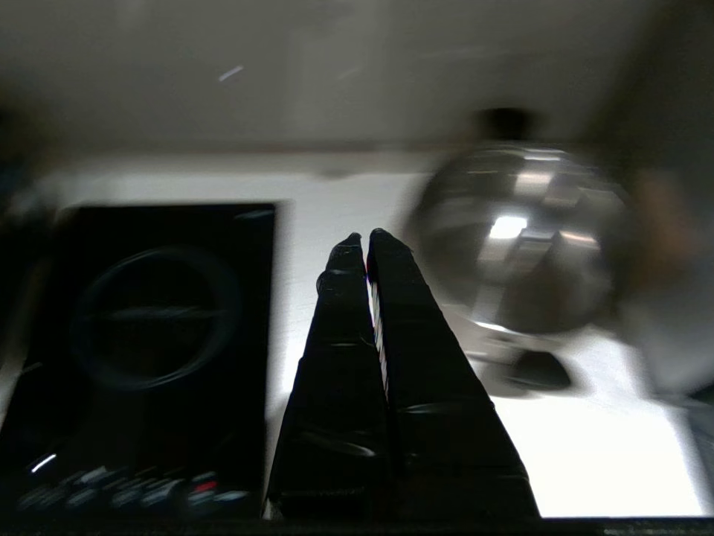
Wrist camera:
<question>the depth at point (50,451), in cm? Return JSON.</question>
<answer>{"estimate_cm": 47}</answer>
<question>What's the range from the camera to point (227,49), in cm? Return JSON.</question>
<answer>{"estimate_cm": 54}</answer>
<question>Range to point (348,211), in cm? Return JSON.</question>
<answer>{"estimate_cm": 60}</answer>
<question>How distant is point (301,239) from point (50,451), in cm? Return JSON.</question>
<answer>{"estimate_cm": 35}</answer>
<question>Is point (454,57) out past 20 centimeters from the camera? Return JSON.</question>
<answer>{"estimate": true}</answer>
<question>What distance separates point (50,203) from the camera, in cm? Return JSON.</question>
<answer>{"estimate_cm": 58}</answer>
